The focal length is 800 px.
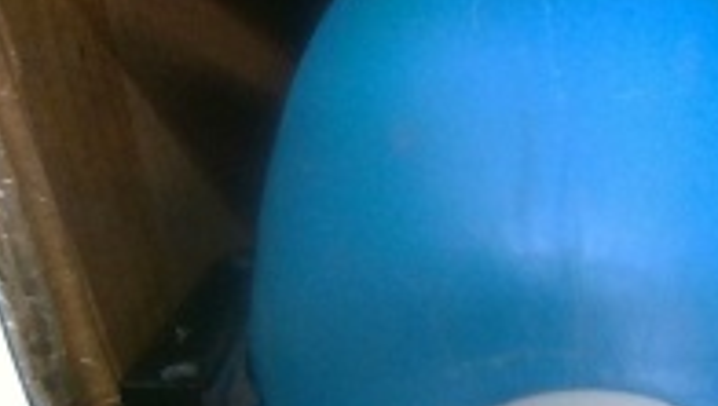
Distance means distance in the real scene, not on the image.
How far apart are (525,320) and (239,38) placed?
0.101 m

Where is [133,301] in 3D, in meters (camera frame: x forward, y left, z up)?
(0.078, 0.021, -0.010)

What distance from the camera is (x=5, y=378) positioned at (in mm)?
282

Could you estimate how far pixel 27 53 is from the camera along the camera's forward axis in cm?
7.9

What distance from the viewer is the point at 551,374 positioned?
0.216 feet

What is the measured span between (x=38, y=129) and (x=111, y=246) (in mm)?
17

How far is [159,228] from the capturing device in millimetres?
86

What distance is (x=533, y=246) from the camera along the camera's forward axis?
67mm

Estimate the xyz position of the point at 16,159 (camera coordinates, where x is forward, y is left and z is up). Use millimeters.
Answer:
(76, 31, 4)

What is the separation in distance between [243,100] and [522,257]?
9.1cm

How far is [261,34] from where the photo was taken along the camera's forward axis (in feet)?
0.551

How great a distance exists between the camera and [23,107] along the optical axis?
77 mm

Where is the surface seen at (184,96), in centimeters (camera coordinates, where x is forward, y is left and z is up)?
(12.0, 2.5, 1.5)

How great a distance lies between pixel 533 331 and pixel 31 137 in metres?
0.049

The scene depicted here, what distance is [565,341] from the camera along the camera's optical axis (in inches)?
2.60

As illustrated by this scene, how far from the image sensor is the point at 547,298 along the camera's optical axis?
0.067m
